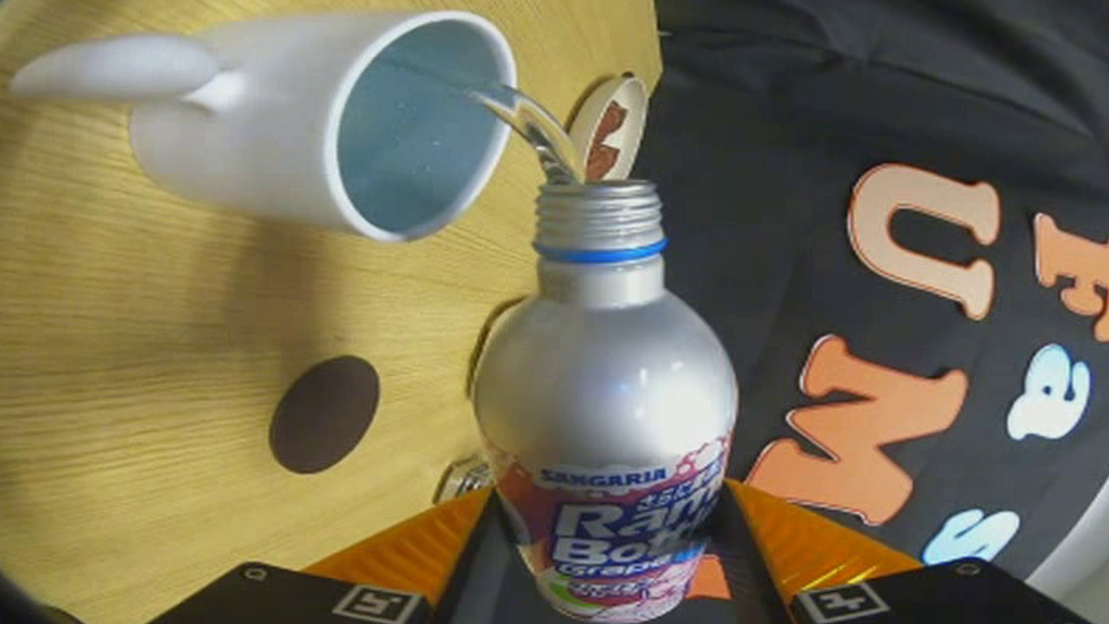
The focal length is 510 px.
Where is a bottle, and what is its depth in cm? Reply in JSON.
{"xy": [602, 376], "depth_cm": 10.2}
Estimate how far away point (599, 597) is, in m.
0.127
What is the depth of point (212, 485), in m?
0.204
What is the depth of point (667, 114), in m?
0.835
